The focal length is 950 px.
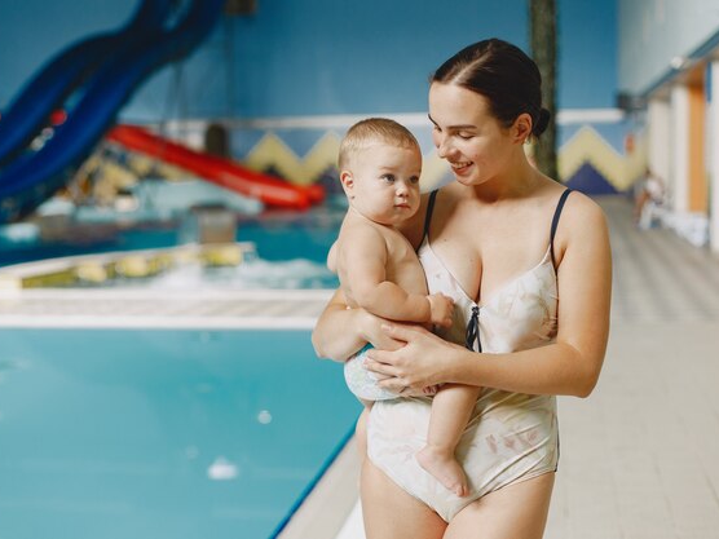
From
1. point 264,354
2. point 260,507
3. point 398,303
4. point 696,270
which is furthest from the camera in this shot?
point 696,270

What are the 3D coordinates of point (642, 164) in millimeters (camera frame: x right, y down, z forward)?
(5849, -2168, 19734)

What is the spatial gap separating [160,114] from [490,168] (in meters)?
21.8

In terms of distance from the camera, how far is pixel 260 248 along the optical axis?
1272cm

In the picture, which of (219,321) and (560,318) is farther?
(219,321)

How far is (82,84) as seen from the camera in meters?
15.2

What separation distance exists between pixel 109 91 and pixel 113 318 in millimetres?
8493

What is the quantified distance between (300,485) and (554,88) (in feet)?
13.3

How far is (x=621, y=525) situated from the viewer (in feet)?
9.89

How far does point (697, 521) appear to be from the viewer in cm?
303

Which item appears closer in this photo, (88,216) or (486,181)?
(486,181)

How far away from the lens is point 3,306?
777 centimetres

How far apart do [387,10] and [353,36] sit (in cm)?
93

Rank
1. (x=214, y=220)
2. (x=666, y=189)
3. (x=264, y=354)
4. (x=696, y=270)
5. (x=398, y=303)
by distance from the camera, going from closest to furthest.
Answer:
(x=398, y=303)
(x=264, y=354)
(x=696, y=270)
(x=214, y=220)
(x=666, y=189)

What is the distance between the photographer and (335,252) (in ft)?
5.31

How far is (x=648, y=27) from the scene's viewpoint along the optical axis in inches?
575

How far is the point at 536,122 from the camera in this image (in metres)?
1.48

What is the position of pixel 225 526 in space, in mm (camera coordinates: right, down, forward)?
(-505, 971, 3606)

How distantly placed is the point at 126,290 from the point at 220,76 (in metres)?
14.3

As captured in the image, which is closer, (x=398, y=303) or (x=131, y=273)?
(x=398, y=303)

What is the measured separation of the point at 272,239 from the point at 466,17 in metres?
9.41

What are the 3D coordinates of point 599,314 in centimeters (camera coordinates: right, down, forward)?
(37, 7, 147)

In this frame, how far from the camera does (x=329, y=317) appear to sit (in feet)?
5.18
